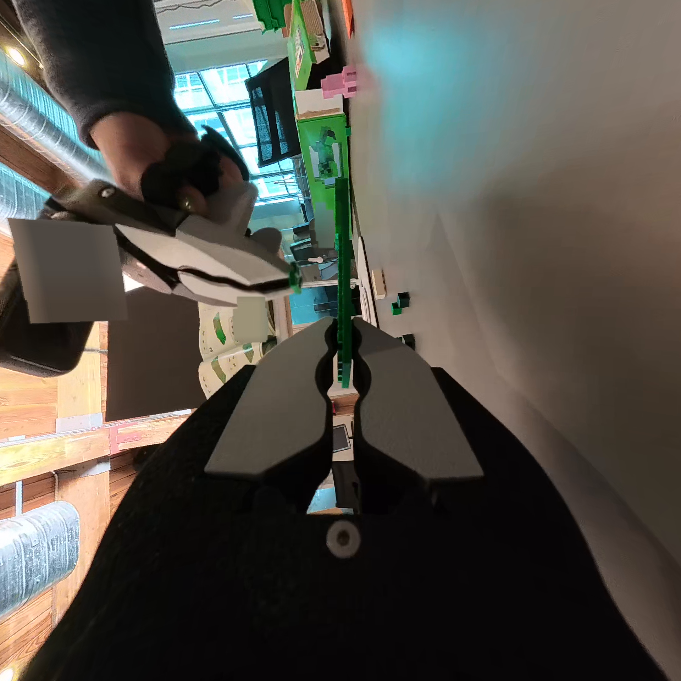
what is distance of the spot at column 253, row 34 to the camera Approximately 129.8 inches.
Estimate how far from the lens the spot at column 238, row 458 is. Approximately 2.6 inches.
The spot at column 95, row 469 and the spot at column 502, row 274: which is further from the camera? The spot at column 95, row 469.
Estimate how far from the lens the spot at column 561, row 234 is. Approximately 2.8 inches.
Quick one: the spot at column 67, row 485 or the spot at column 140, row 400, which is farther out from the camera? The spot at column 67, row 485.
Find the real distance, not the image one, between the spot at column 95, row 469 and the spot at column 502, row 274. Approximately 139.2 inches.
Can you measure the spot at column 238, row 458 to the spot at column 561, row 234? Approximately 3.8 inches.
